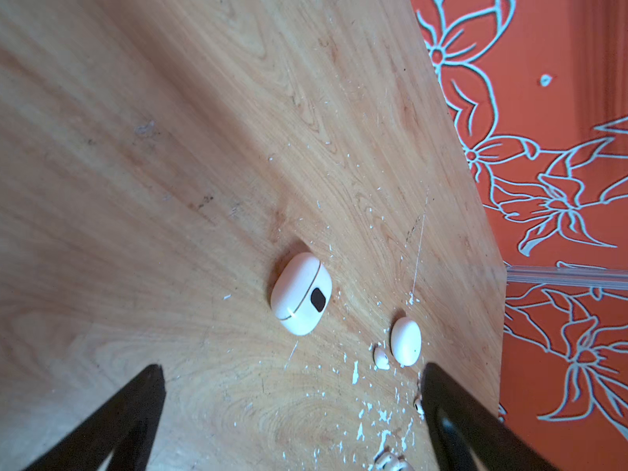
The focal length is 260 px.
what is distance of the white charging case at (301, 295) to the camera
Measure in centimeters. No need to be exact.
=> 19 centimeters.
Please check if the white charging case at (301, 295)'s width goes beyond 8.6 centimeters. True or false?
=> False.
